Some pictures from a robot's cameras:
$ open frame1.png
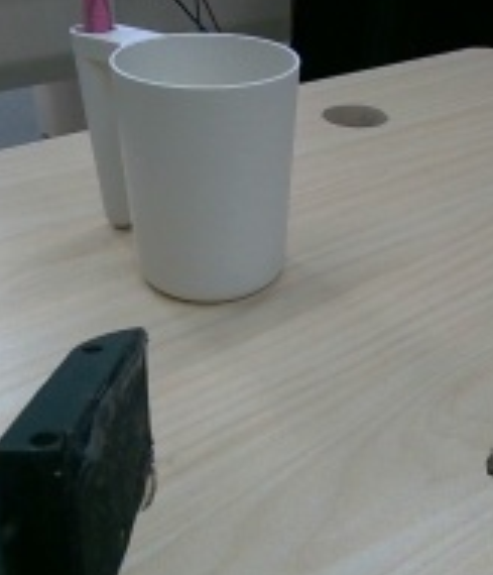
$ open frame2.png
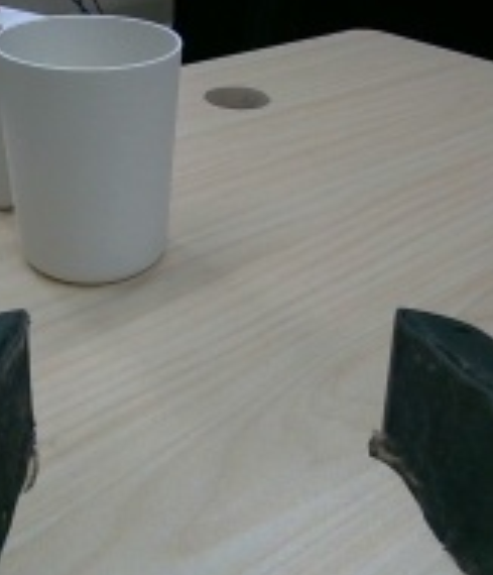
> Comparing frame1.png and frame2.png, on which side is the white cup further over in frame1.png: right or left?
right
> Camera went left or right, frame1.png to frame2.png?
right
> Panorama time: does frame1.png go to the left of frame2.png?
yes
